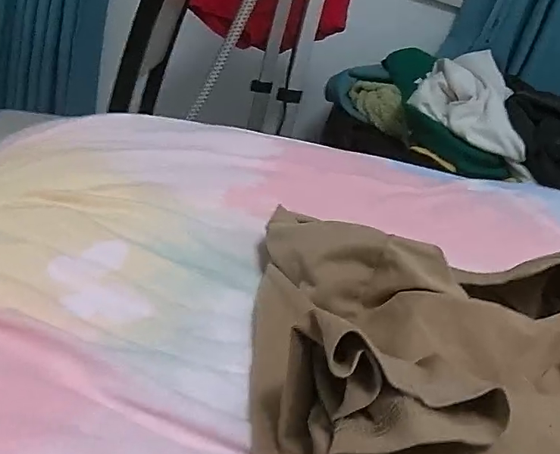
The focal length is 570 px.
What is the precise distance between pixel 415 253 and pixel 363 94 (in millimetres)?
1195

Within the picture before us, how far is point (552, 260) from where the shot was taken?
39.2 centimetres

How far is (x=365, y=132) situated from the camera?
1.413 meters

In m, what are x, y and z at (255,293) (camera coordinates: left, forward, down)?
(0.016, 0.374, 0.044)

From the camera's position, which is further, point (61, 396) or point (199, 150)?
point (199, 150)

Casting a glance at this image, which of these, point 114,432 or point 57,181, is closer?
point 114,432

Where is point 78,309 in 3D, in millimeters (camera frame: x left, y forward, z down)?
(123, 324, 44)

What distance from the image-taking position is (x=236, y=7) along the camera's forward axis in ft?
4.142

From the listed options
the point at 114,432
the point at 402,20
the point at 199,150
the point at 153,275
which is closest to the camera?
the point at 114,432

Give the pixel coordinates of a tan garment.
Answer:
(442, 393)

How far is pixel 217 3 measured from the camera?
1.244m

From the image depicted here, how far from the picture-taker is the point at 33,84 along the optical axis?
159.6 centimetres

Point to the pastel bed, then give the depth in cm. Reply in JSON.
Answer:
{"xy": [18, 303], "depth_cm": 31.7}

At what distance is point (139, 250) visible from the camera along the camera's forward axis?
386mm

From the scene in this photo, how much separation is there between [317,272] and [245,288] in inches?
2.06

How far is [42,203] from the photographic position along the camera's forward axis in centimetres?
41.4

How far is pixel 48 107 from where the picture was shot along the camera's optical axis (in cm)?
163.4

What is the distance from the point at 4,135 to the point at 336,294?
109.4 cm

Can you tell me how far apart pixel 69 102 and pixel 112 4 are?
1.057 ft
